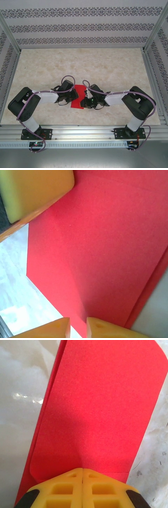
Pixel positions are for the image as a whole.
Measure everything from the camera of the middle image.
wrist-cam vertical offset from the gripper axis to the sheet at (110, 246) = Up: 2 inches.
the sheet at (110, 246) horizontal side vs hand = Right.
